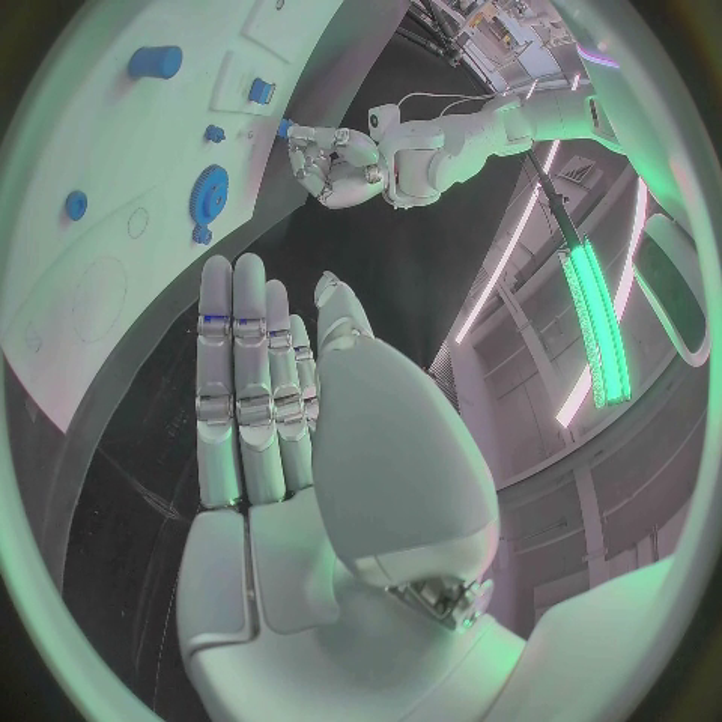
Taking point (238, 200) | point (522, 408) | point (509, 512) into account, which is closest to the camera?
point (238, 200)

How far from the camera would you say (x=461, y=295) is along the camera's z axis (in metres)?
1.095

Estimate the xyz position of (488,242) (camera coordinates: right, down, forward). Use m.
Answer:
(0.798, -0.557, 0.973)

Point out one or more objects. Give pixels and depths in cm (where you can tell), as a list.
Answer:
- gear [208,190]: 16.5 cm
- task board [91,288]

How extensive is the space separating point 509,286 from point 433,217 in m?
2.369

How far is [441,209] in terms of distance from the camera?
89.7 centimetres

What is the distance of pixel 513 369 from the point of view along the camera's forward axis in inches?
85.06

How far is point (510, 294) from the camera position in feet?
6.856

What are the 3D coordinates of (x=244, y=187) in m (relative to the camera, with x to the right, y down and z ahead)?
(-0.177, -0.225, 0.257)

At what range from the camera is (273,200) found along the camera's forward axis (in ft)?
1.336

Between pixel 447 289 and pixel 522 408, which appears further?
pixel 522 408

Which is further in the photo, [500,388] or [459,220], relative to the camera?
[500,388]

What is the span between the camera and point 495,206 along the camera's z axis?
0.886m

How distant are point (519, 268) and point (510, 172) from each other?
2195mm

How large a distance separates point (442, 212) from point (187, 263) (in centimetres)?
111.2

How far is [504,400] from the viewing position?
6.925 feet

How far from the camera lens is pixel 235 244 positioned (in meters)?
0.340

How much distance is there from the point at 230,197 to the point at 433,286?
1.052 meters
